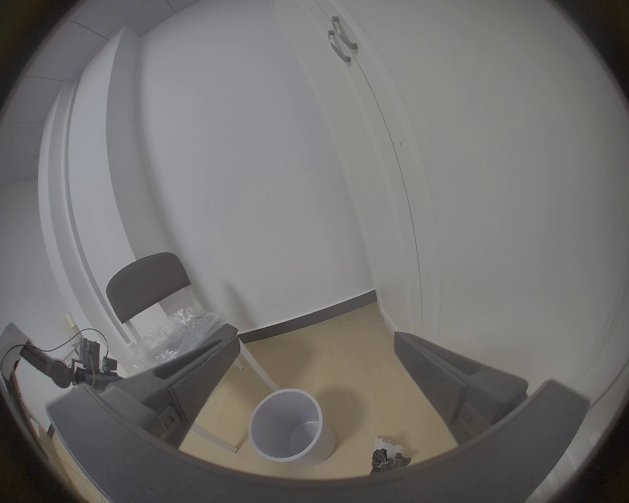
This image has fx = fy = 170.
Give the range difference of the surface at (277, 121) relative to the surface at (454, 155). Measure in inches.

Measured from the camera, the surface at (277, 121) sits behind the surface at (454, 155) by 23 in.

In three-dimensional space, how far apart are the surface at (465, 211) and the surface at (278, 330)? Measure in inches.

The real-world distance between the surface at (465, 211) and the surface at (278, 330) is approximately 45 in.

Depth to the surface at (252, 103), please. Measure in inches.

The estimated depth of the surface at (252, 103) from the camera is 27 in.

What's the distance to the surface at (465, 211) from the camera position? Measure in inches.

The z-distance from the camera to the surface at (465, 211) is 7 in.

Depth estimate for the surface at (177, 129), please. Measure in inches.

Seen from the camera, the surface at (177, 129) lies at a depth of 26 in.

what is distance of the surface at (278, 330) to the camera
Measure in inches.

The estimated depth of the surface at (278, 330) from the camera is 42 in.

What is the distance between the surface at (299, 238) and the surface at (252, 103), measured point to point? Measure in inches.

The direct distance between the surface at (299, 238) and the surface at (252, 103) works out to 31 in.

